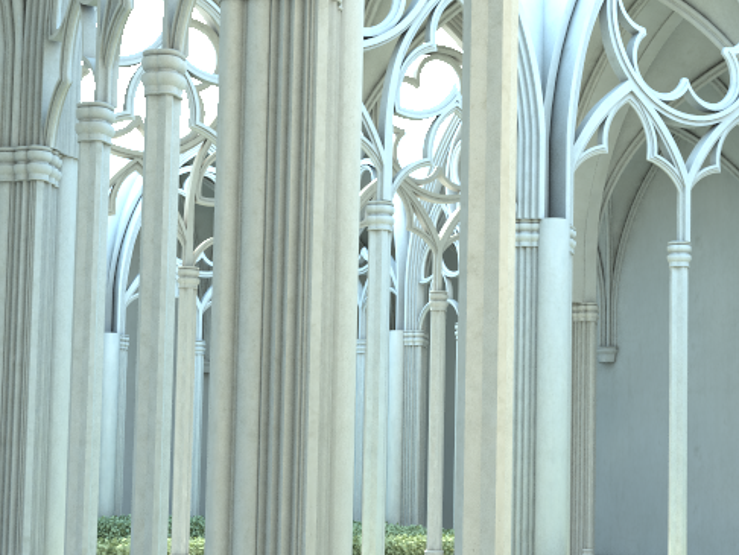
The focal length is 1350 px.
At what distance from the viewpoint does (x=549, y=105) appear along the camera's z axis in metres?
12.6

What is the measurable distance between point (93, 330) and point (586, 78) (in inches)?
411

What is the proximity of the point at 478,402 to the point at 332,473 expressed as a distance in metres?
1.61

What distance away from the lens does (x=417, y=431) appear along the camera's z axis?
21.7 meters

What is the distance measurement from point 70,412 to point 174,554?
7.04m

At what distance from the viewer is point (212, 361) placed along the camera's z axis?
5798 mm

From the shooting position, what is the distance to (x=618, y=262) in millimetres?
24057

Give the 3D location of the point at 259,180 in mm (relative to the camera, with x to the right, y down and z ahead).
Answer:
(-466, -410, 5834)

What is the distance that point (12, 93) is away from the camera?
10.2 metres

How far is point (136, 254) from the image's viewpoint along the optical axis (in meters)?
28.6

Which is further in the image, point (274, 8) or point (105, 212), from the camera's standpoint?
point (105, 212)

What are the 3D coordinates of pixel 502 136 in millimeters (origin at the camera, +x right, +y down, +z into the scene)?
(442, -466, 4489)

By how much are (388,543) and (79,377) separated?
909 cm

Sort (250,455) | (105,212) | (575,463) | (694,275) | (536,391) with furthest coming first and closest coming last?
1. (694,275)
2. (575,463)
3. (536,391)
4. (105,212)
5. (250,455)

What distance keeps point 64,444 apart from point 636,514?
49.1ft

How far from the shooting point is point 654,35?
17.1 metres

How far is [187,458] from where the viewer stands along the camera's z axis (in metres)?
15.3

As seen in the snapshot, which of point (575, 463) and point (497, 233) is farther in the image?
point (575, 463)

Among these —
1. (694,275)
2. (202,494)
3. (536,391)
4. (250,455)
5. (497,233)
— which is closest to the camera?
(497,233)

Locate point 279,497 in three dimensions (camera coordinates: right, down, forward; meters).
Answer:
(-0.38, 0.92, 5.61)

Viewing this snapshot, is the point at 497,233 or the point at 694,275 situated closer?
the point at 497,233

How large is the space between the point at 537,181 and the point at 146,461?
5.88 m

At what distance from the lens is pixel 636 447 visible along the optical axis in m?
23.2
